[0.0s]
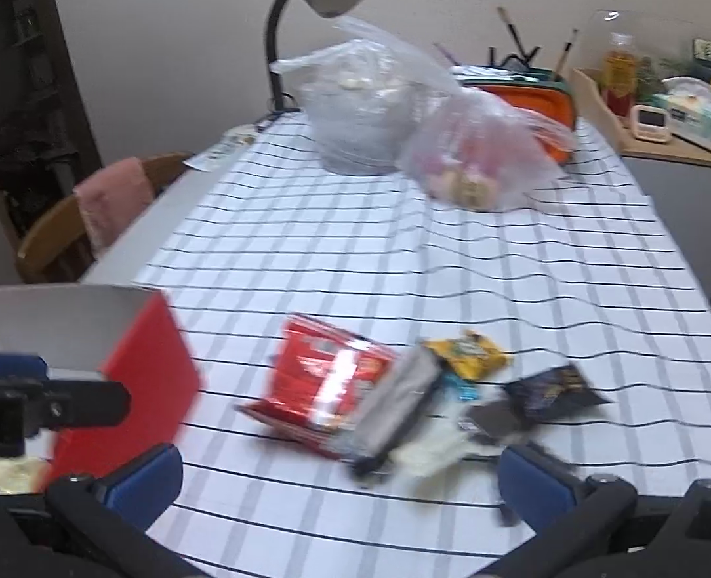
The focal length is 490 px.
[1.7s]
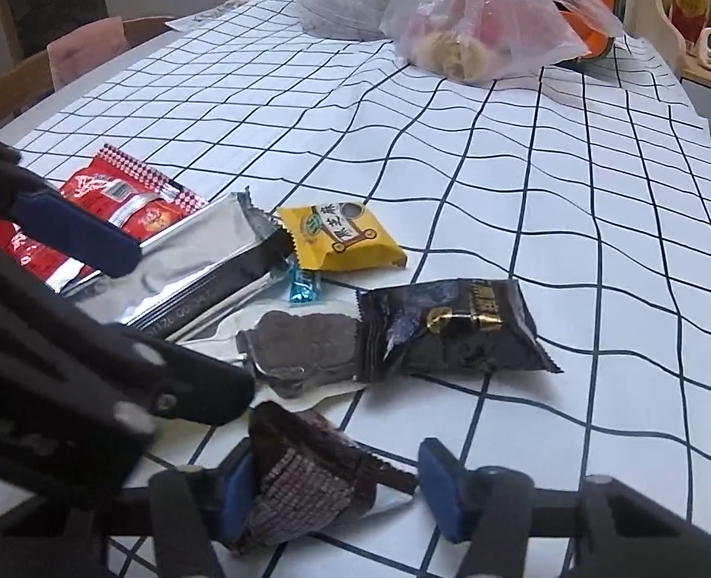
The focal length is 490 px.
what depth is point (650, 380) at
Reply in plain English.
The scene depth at point (650, 380) is 18.5 cm.
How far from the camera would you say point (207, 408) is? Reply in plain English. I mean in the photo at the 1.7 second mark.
The z-distance from the camera to point (207, 408) is 11.6 cm.
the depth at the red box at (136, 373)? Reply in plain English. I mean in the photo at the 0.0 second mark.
The scene depth at the red box at (136, 373) is 32.7 cm.
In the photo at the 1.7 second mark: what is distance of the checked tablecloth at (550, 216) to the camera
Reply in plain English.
From the look of it, the checked tablecloth at (550, 216) is 27.2 cm from the camera.
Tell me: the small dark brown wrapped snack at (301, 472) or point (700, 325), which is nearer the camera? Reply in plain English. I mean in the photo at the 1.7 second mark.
Checking the small dark brown wrapped snack at (301, 472) against point (700, 325), the one with less depth is the small dark brown wrapped snack at (301, 472).
